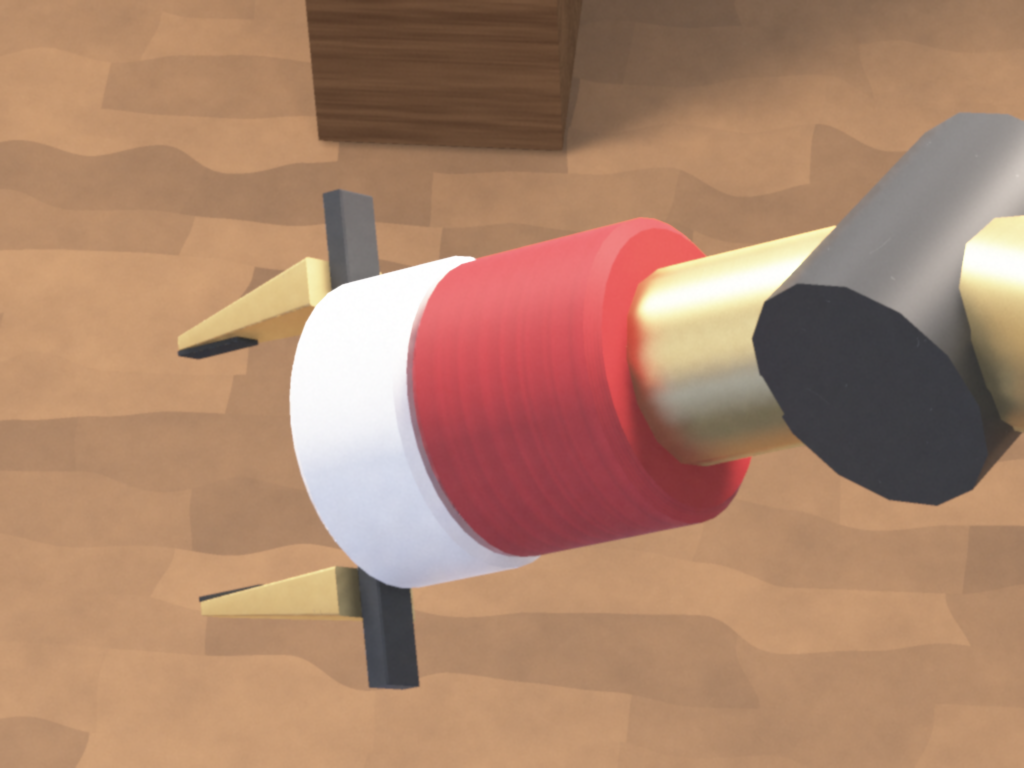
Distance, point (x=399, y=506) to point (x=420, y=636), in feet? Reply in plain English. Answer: Point (x=399, y=506) and point (x=420, y=636) sit about 5 ft from each other.
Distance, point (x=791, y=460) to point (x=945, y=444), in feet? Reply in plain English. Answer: Point (x=791, y=460) and point (x=945, y=444) sit about 5 ft from each other.
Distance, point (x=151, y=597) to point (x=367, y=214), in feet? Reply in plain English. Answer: Point (x=151, y=597) and point (x=367, y=214) sit about 5 ft from each other.
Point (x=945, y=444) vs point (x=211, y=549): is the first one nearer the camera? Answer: Yep.
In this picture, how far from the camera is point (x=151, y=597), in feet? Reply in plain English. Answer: The distance from the camera to point (x=151, y=597) comes out to 8 ft.
